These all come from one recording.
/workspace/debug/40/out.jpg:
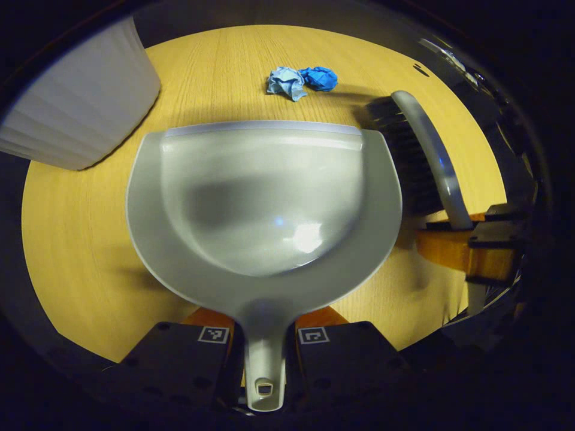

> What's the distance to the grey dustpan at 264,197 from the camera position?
5.2 inches
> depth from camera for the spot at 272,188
5.2 inches
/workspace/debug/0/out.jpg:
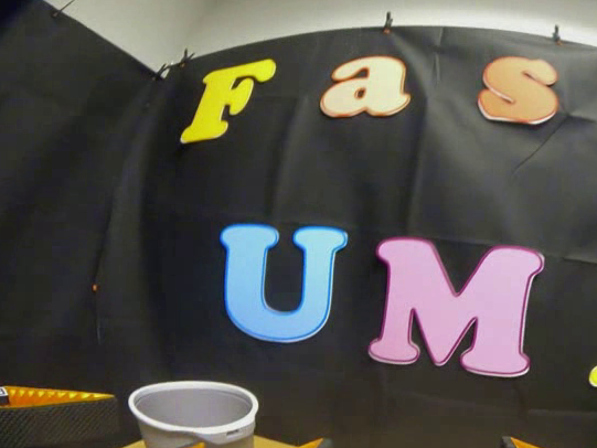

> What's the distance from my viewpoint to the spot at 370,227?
33.5 inches
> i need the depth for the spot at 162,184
48.0 inches
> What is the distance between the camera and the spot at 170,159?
48.4 inches
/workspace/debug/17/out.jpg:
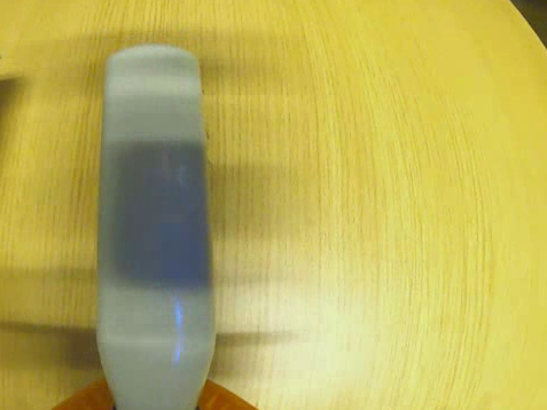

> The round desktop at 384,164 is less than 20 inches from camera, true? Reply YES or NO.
YES
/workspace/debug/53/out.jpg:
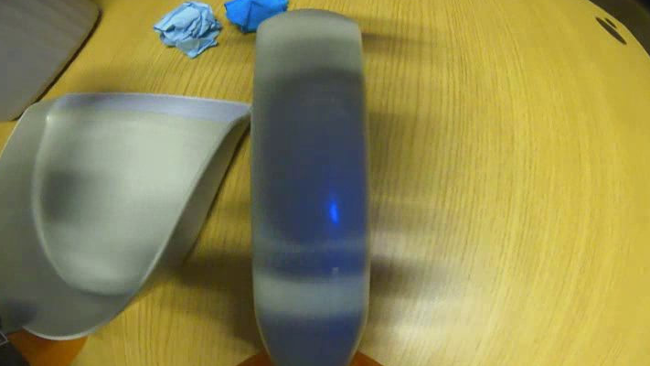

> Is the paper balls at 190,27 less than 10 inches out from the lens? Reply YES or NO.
YES
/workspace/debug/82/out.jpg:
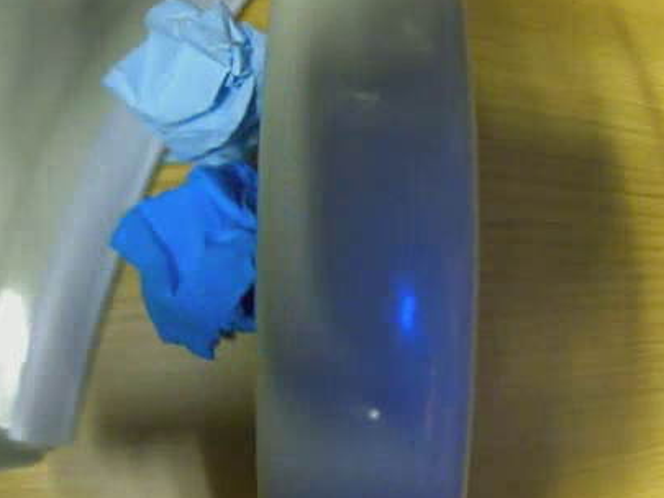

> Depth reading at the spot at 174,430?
5.6 inches
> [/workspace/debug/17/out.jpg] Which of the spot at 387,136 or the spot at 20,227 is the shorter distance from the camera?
the spot at 20,227
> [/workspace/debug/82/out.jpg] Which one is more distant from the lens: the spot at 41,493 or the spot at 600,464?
the spot at 600,464
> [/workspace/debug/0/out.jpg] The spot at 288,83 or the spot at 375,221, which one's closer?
the spot at 375,221
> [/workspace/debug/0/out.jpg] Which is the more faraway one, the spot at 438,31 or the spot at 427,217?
the spot at 438,31
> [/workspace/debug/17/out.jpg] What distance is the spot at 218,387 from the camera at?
4.6 inches
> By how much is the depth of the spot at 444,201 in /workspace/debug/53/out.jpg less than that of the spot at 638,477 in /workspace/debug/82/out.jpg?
0.9 inches
